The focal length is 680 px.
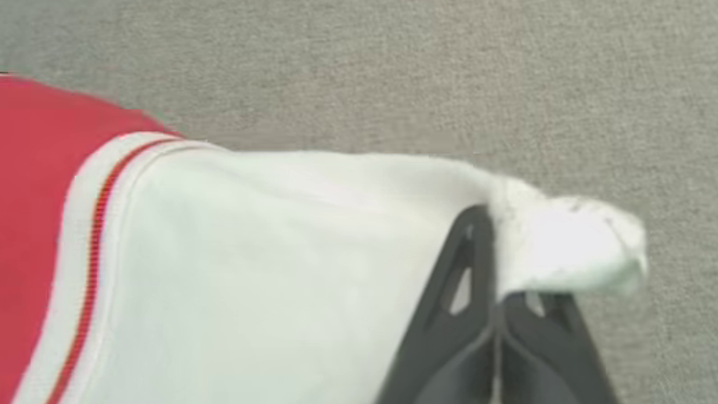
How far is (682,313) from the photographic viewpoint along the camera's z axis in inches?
7.68

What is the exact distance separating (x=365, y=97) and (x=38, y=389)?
0.145 m

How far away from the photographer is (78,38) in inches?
11.92

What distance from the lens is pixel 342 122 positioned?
25.3 centimetres

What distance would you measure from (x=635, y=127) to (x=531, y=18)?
65 mm

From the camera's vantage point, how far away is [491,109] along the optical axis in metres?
0.243

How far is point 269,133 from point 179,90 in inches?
1.77

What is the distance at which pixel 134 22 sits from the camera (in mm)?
301

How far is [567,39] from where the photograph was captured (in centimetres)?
25.2

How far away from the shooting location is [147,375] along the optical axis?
154 millimetres

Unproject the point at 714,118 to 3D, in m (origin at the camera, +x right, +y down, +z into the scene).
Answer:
(0.126, -0.029, 0.223)

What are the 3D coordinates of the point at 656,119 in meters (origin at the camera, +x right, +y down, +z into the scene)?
(0.106, -0.029, 0.228)

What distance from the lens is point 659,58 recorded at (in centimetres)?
24.0

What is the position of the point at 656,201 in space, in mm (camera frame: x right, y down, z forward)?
(98, 0, 213)

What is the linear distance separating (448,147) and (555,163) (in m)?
0.038

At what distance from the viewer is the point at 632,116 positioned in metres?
0.230
